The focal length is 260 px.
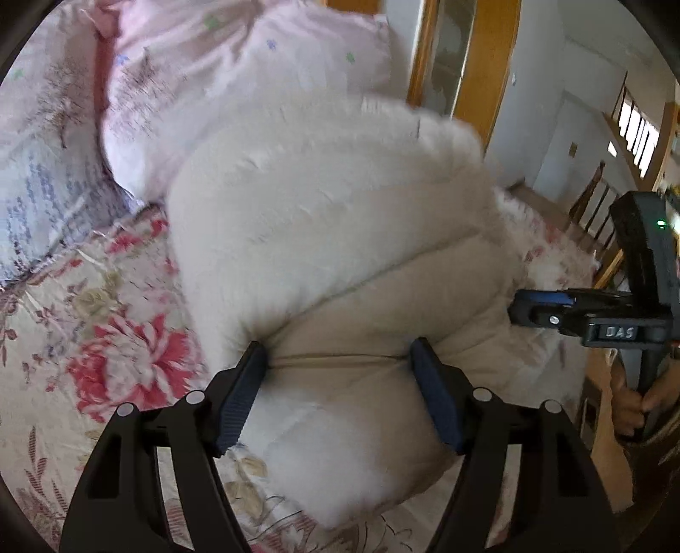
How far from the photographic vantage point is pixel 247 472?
0.353 ft

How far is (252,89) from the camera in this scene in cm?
29.1

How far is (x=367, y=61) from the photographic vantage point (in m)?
0.365

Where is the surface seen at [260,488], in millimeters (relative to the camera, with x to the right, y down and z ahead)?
(-41, 112, 103)

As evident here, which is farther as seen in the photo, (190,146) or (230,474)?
(190,146)

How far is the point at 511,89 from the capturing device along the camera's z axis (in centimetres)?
112.4

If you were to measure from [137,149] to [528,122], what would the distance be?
94.61 inches

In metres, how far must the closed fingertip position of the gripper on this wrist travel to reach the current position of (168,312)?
0.137

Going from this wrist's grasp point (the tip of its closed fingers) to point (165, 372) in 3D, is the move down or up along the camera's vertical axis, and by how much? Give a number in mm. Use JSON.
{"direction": "down", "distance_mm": 28}

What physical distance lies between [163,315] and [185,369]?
5.2 centimetres

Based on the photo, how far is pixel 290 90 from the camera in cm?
32.3

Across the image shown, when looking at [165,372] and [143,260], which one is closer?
[165,372]

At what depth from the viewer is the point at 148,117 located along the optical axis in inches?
8.82

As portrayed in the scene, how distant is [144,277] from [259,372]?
0.559 feet

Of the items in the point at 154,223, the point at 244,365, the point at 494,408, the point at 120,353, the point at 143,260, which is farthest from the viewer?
the point at 154,223

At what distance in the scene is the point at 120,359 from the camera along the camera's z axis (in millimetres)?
136

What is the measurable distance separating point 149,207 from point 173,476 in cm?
30.0

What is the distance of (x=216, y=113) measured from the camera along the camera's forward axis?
0.278 metres

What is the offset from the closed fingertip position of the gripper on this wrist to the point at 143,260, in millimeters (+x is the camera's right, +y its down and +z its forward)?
(-186, -52, 71)

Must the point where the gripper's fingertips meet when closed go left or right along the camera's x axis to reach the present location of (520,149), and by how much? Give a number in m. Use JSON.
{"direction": "right", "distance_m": 1.545}

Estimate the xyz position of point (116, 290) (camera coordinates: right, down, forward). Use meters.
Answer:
(-0.197, 0.011, 0.172)

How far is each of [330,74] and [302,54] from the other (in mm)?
64

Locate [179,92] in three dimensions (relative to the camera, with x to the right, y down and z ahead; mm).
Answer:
(-209, -247, 234)

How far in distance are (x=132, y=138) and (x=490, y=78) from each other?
1465 millimetres

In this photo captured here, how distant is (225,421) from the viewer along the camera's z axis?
6.7 cm

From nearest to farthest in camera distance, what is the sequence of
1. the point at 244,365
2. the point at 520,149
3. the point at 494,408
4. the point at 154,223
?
1. the point at 494,408
2. the point at 244,365
3. the point at 154,223
4. the point at 520,149

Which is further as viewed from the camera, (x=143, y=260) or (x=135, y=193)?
(x=135, y=193)
